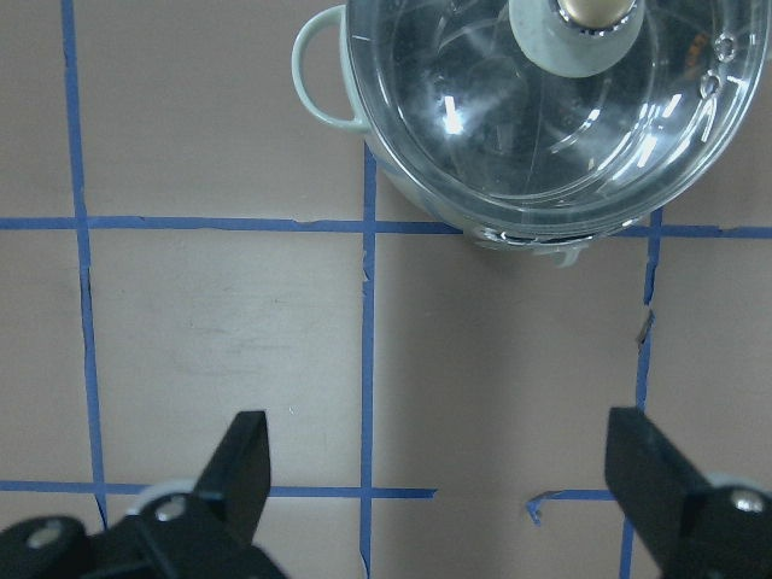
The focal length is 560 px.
### Identify whether the pot at (543, 134) is left or right of the gripper in the image.
Right

### Advance the TCP 0.51 m along its approach direction: would it remain short of the pot at (543, 134)?
No

### What vertical correction in the tool frame aligns the tool tip with the pot at (543, 134)? (Unit: metres)
0.095 m up

